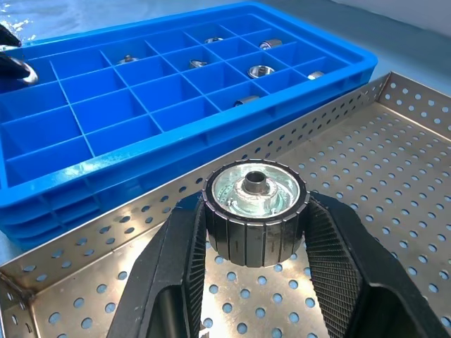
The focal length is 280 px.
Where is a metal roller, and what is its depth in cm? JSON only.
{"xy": [256, 198], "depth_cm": 8.8}
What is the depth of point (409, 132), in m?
0.309
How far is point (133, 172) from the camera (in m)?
0.200
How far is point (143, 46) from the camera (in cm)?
36.4
